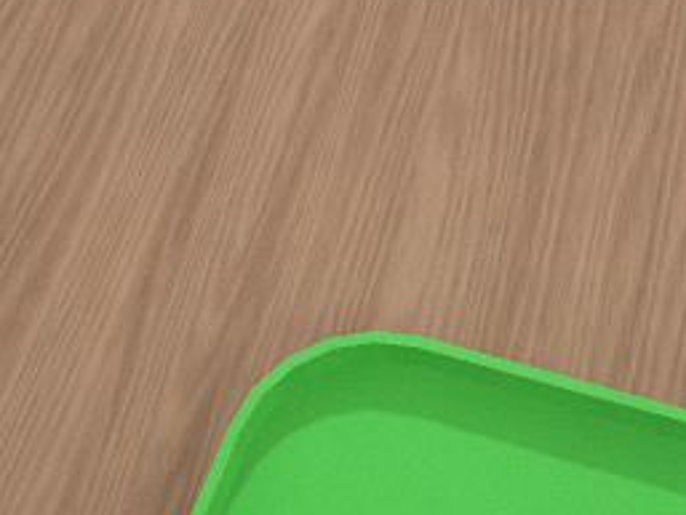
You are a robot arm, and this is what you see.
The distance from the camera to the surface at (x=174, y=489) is 260mm.
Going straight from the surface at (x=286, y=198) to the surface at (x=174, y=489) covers 78mm.
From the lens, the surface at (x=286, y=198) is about 296mm away.
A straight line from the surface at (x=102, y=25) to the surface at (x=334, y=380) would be 129mm long.
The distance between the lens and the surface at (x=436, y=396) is 263mm.
